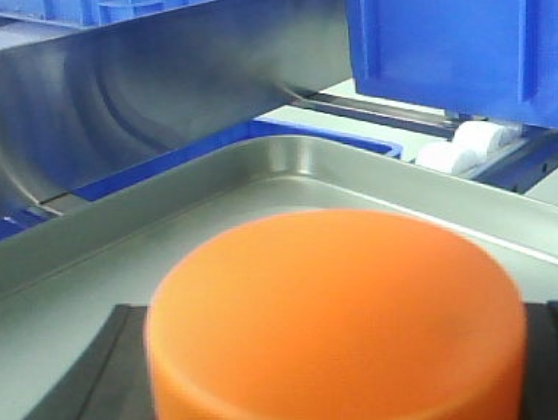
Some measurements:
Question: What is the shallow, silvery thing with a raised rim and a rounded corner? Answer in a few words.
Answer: A metal tray

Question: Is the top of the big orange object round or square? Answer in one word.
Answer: Round

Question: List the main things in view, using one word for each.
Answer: Cylinder, tray, bins

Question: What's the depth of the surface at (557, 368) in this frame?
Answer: 9 cm

